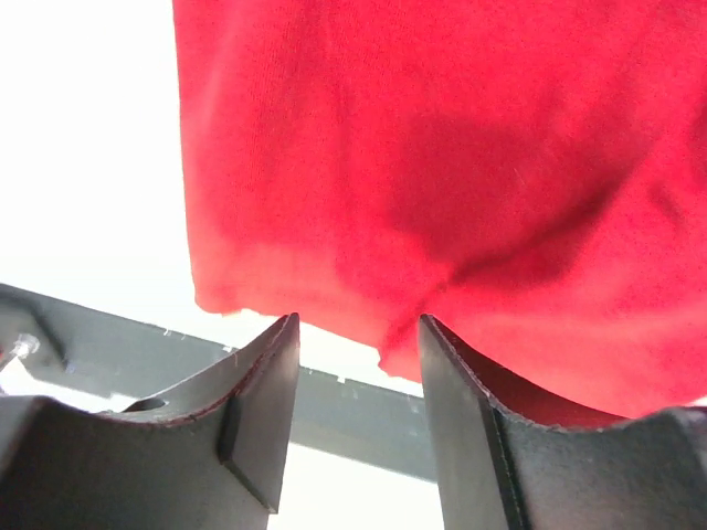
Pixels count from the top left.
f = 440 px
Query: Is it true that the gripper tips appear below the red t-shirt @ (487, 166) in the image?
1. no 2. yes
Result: 2
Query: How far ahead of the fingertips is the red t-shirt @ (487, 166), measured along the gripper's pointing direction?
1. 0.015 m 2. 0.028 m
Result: 2
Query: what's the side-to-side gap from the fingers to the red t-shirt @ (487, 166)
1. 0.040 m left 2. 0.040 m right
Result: 2
